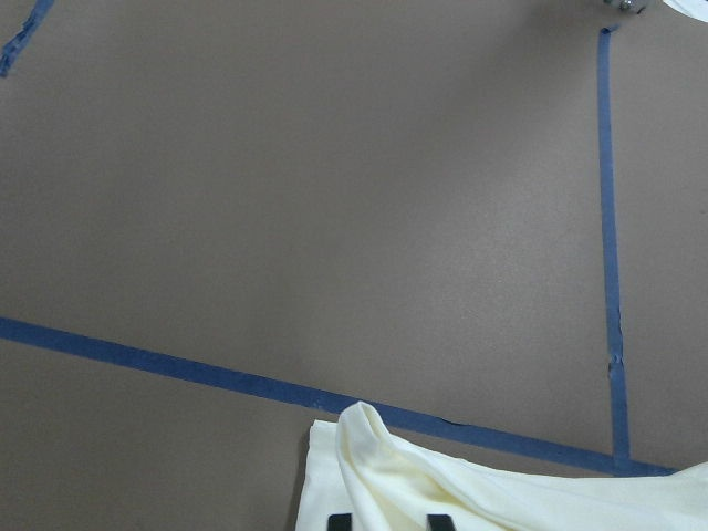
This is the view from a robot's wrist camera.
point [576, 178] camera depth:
355 mm
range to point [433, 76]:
371 mm
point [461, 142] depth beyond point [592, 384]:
59 mm
